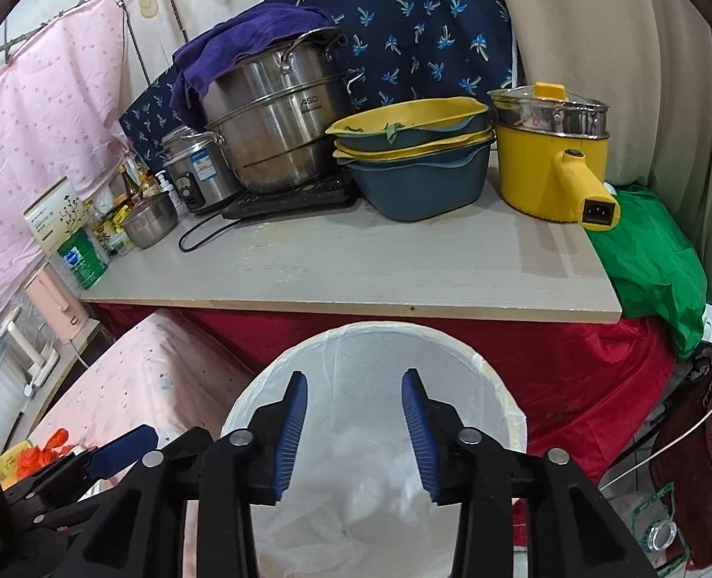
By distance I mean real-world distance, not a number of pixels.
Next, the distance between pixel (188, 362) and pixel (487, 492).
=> 53.1 cm.
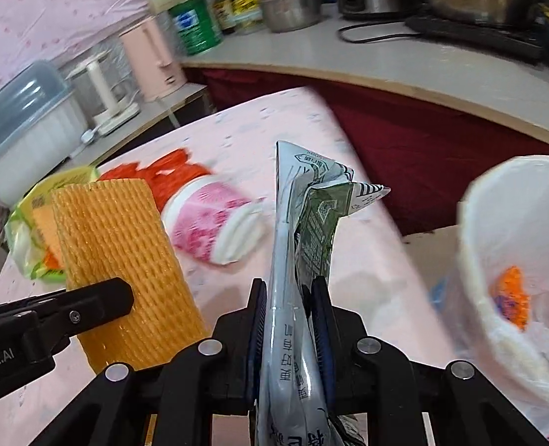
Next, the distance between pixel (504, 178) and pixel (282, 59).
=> 48.3 cm.
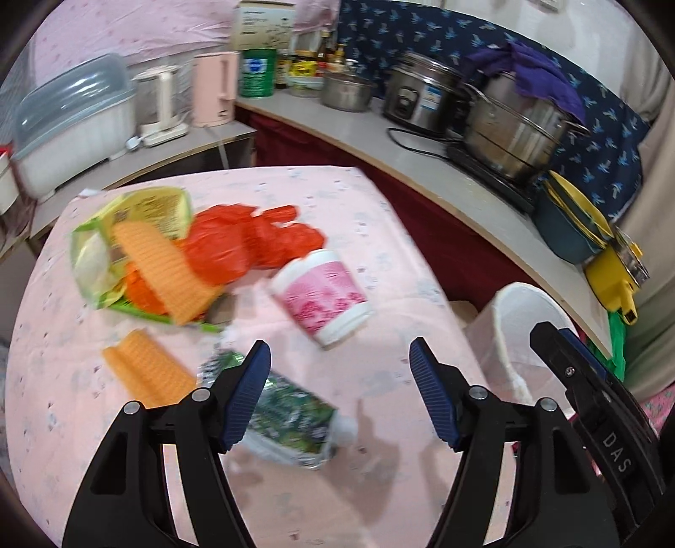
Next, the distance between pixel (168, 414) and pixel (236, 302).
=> 21.5 cm.
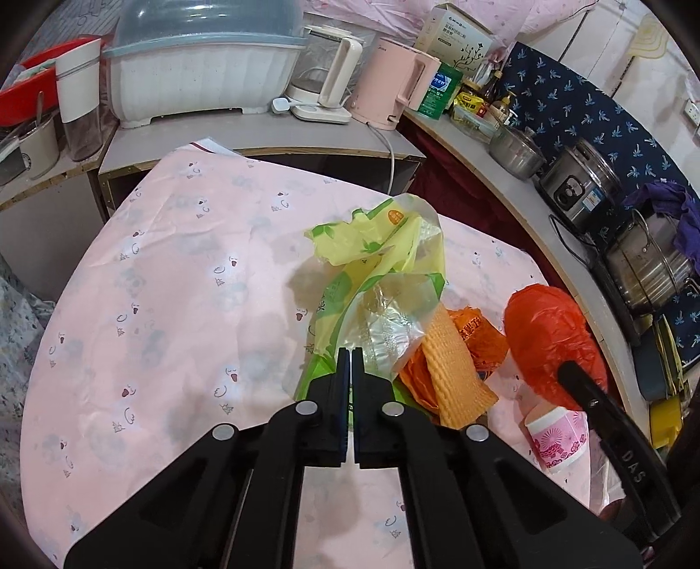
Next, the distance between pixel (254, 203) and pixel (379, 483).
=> 30.1 cm.
